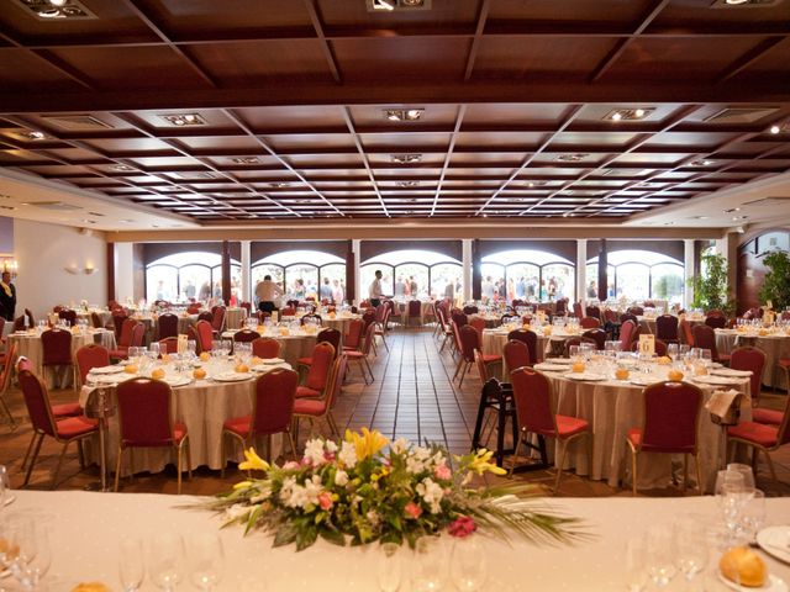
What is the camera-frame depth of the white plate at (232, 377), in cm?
515.8
